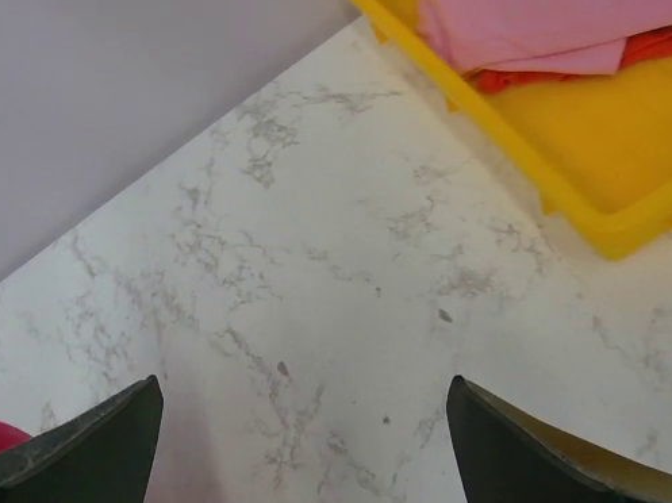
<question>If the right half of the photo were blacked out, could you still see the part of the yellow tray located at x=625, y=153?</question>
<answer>no</answer>
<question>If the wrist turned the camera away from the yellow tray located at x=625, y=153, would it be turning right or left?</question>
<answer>left</answer>
